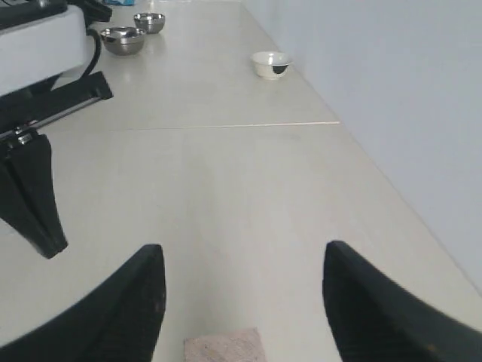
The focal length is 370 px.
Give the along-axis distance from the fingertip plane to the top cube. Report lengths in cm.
about 4.4 cm
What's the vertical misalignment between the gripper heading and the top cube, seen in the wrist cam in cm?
down by 7.8 cm
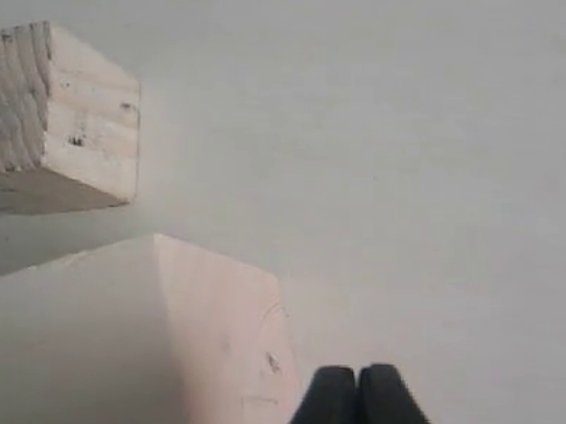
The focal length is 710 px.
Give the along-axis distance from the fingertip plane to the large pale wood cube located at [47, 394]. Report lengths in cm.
about 4.5 cm
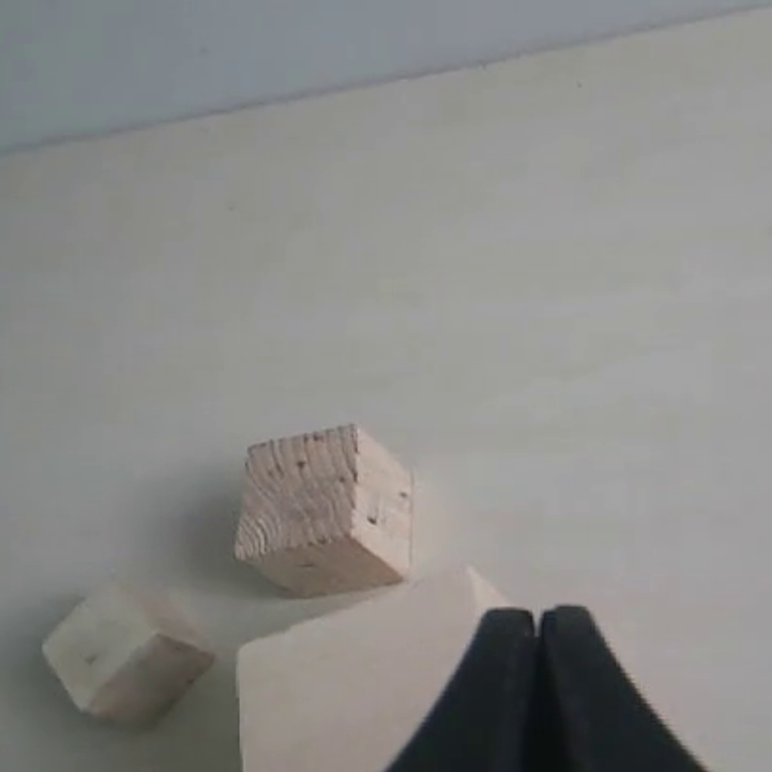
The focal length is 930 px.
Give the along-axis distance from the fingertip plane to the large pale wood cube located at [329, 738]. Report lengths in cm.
about 12.5 cm
